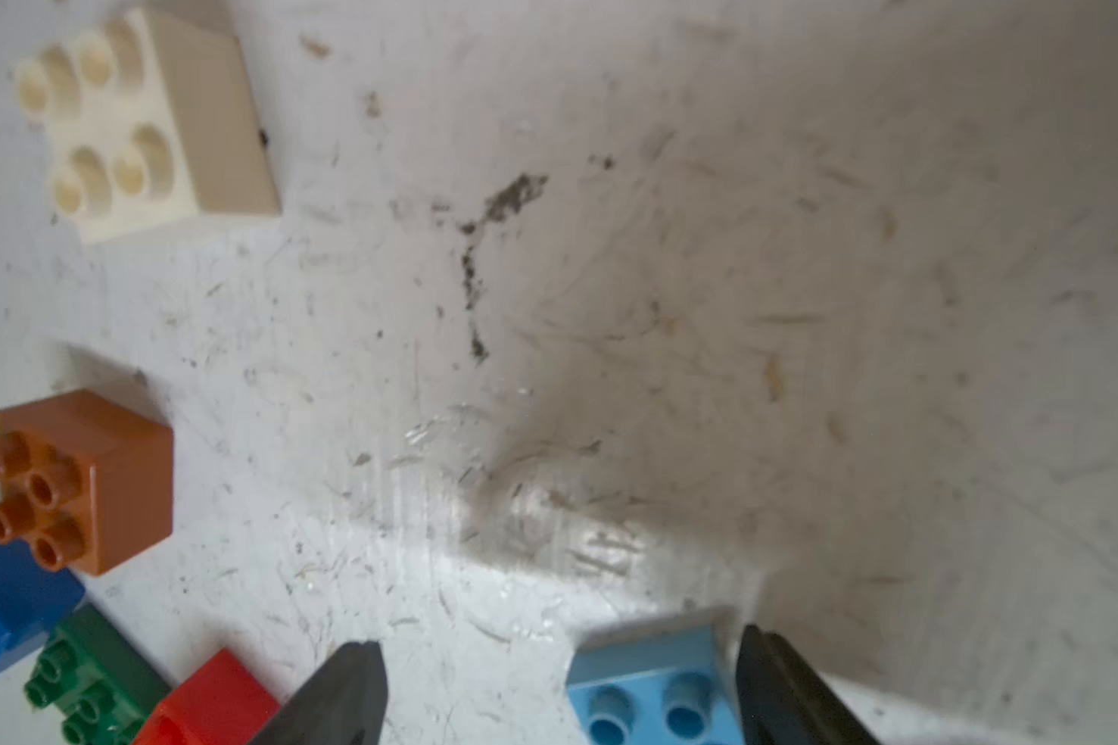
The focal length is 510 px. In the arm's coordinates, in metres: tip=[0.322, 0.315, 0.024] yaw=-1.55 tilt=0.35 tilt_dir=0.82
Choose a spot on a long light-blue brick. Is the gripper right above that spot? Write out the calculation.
Long light-blue brick: pixel (671, 734)
Spot straight below the gripper: (577, 601)
Gap right in the image ≈ 0.023 m
Gap up in the image ≈ -0.012 m
Image right, in the arm's axes = (cos(yaw), sin(yaw)) = (cos(-1.55), sin(-1.55)) = (0.021, -1.000)
Image up, in the arm's axes = (-sin(yaw), cos(yaw)) = (1.000, 0.021)
Move = gap right * image right + gap up * image up = 0.023 * (0.021, -1.000) + (-0.012) * (1.000, 0.021) = (-0.012, -0.023) m
New position = tip + move = (0.322, 0.315) + (-0.012, -0.023) = (0.310, 0.292) m
Length of the move = sqrt((-0.012)^2 + (-0.023)^2) = 0.026 m
Lined up (within 0.02 m)? 0.026 >= 0.02, so no
